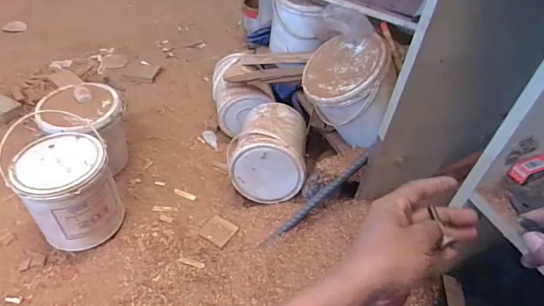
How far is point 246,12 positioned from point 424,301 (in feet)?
3.92

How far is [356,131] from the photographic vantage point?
835mm

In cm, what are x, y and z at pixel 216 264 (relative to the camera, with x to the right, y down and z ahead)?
(-12.3, 24.7, 84.0)

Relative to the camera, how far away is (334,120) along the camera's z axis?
2.582 feet

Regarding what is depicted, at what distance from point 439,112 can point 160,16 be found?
1.54 m

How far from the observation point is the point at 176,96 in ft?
4.48

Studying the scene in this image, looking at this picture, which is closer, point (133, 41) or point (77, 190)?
point (77, 190)

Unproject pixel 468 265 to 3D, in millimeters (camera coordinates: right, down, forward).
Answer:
(398, 228, 767)

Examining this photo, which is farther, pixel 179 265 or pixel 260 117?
pixel 260 117

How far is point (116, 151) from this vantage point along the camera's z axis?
1034 millimetres

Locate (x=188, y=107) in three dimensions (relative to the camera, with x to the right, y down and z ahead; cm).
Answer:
(-28.8, -15.7, 131.4)

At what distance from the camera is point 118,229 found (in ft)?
2.96

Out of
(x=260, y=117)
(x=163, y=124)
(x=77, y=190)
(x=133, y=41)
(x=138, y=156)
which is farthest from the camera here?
(x=133, y=41)

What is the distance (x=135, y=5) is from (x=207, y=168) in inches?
54.37

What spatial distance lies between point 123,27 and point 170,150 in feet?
3.31

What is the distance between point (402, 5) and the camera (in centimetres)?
86.4

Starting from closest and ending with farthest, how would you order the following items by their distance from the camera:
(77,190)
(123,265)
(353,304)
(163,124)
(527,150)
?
(353,304) < (527,150) < (77,190) < (123,265) < (163,124)

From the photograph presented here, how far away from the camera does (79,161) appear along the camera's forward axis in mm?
771

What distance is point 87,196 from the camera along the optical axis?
763 millimetres

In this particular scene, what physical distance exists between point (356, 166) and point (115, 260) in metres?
0.57

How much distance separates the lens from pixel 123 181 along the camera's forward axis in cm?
102.7

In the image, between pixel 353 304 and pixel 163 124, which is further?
pixel 163 124

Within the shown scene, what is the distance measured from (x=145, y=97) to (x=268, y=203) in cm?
66.8
